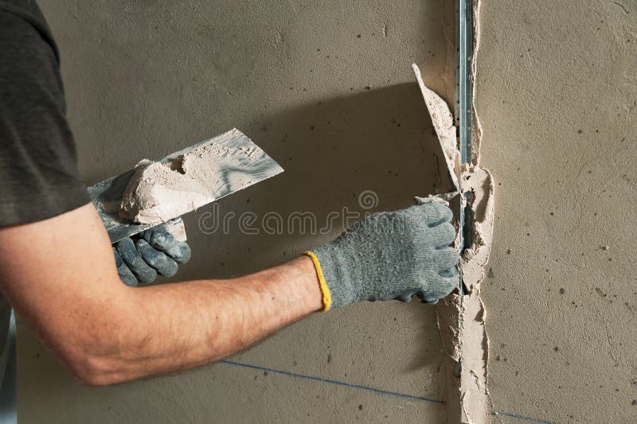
### Tell me the distance from the viewpoint to the metal trowel seen at 224,174.
A) 91.0 cm
B) 390.0 cm
C) 44.0 cm
D) 188.4 cm
A

### Which one is closer to the lens, the yellow cuff on glove seen at 321,281 or the spot at 60,163, in this image?
A) the yellow cuff on glove seen at 321,281
B) the spot at 60,163
B

### Tell me if the gray knitted glove seen at 390,258 is nearer to the camera than 58 cm.
A) Yes
B) No
B

### Find the depth of the spot at 512,28.
A) 87.1 cm
B) 162.8 cm
A

### Give the depth of the spot at 426,282 relative to the camera.
A) 147.9 cm
B) 84.8 cm
B

